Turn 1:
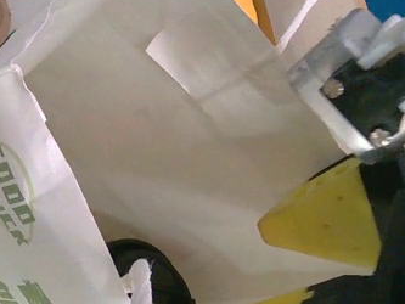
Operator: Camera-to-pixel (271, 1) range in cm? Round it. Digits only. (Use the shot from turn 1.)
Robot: 89
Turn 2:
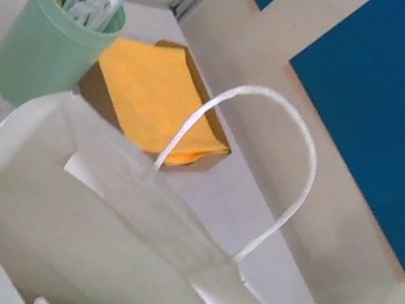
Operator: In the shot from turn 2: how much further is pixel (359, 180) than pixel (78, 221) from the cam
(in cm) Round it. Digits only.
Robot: 49
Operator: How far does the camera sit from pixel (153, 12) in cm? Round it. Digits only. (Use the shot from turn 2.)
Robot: 92
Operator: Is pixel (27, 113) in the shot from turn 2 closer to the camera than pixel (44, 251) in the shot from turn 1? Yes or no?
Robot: no
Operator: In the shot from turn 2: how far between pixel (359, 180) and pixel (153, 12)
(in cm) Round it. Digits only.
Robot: 48
